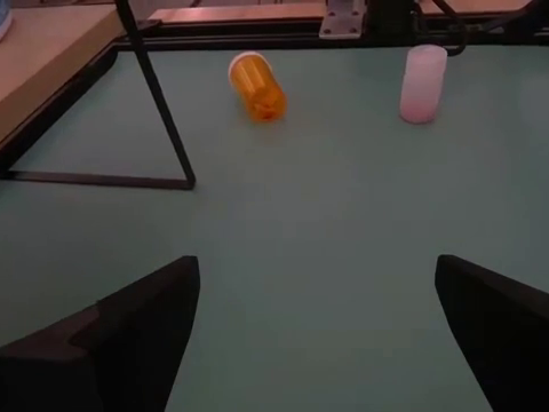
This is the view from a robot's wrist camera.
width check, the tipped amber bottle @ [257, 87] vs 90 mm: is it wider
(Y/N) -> N
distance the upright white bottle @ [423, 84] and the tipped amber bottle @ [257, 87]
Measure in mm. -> Between the upright white bottle @ [423, 84] and the tipped amber bottle @ [257, 87], the distance is 149 mm.
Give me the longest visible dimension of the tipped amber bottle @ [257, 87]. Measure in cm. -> The span of the tipped amber bottle @ [257, 87] along its longest direction is 7.5 cm.
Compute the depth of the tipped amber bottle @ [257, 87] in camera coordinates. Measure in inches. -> The distance between the lens and the tipped amber bottle @ [257, 87] is 13.8 in.
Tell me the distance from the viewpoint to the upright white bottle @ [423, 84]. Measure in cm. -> The estimated depth of the upright white bottle @ [423, 84] from the camera is 31.3 cm.
